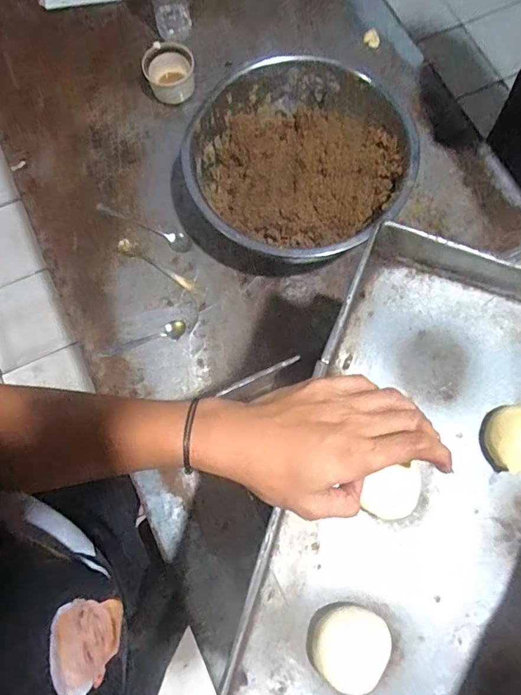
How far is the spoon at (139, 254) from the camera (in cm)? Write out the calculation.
Edge pixels: (118, 243), (195, 287)
Real span parallel to the image plane ~ 15.0 cm
Span in the image = sqrt((195 - 118)**2 + (287 - 243)**2) = 89 px
Focal length ~ 460 px
Depth = focal length * real span / span in the image = 460 * 15.0 / 89 = 77.5 cm
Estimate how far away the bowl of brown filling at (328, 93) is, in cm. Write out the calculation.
Edge pixels: (180, 161), (419, 161)
Real span parallel to the image plane ~ 39.2 cm
Span in the image = 419 - 180 = 239 px
Depth = focal length * real span / span in the image = 460 * 39.2 / 239 = 75.4 cm
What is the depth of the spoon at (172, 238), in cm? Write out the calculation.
Edge pixels: (98, 204), (190, 250)
Real span parallel to the image plane ~ 18.1 cm
Span in the image = sqrt((190 - 98)**2 + (250 - 204)**2) = 103 px
Depth = focal length * real span / span in the image = 460 * 18.1 / 103 = 80.8 cm
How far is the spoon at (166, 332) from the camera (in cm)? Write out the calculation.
Edge pixels: (100, 357), (184, 321)
Real span parallel to the image plane ~ 15.0 cm
Span in the image = sqrt((184 - 100)**2 + (357 - 321)**2) = 91 px
Depth = focal length * real span / span in the image = 460 * 15.0 / 91 = 75.8 cm
